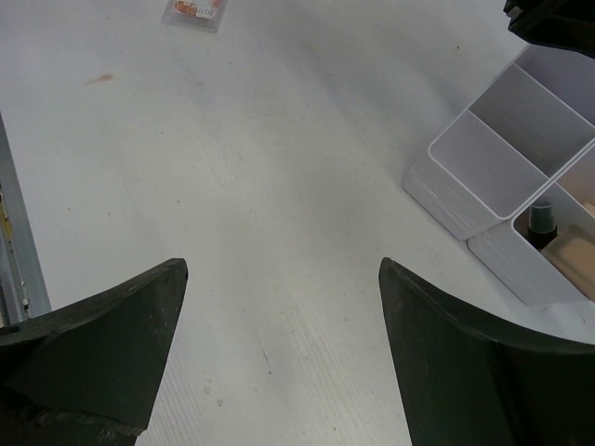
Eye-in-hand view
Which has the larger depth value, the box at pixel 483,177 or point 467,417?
the box at pixel 483,177
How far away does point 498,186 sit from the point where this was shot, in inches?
approx. 13.2 in
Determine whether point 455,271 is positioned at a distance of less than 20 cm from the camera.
no
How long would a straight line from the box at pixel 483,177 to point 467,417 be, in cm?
approx. 31.3 cm
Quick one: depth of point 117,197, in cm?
approx. 35.7 cm
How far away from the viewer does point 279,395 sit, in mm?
approx. 315 mm
